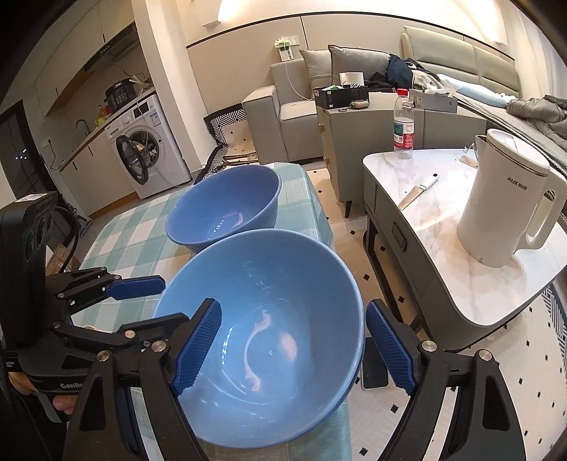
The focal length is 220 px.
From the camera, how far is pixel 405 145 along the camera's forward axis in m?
0.606

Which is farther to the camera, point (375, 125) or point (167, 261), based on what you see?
point (375, 125)

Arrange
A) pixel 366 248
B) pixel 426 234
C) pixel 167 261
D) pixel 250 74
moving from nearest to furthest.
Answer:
pixel 167 261, pixel 426 234, pixel 366 248, pixel 250 74

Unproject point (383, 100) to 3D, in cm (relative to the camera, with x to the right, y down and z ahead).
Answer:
(40.5, -63.6, 74.0)

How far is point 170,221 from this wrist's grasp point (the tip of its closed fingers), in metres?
0.241

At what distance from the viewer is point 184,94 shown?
141.4 centimetres

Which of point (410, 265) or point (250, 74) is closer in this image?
point (410, 265)

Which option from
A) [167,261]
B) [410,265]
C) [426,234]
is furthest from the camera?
[410,265]

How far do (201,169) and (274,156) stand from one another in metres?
0.812

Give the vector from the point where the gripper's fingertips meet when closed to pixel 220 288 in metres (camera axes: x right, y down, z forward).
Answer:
(-0.061, 0.001, 0.042)

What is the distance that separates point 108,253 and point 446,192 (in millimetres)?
935

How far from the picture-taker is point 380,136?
0.709m

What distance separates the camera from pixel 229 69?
1531mm

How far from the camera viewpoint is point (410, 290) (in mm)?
499

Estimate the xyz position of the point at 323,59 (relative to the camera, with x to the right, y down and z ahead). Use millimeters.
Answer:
(244, -1480, 1255)

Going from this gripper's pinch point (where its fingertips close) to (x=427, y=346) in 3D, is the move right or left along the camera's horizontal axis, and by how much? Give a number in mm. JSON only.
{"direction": "right", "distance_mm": 53}

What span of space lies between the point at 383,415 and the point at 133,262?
77.2 cm

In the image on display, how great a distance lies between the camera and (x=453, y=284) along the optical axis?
315 millimetres

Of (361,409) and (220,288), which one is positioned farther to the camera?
(361,409)

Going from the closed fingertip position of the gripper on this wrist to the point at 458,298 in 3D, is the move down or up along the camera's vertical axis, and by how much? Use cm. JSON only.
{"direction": "down", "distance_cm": 6.3}

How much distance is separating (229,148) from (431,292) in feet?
7.477

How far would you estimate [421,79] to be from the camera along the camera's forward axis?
0.953 meters

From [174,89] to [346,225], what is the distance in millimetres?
1749

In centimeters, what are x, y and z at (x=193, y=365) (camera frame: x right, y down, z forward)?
(-3.7, 4.5, 6.5)

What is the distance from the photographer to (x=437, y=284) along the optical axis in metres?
0.352

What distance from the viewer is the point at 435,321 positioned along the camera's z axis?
36.5cm

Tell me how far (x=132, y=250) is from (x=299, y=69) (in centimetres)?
195.1
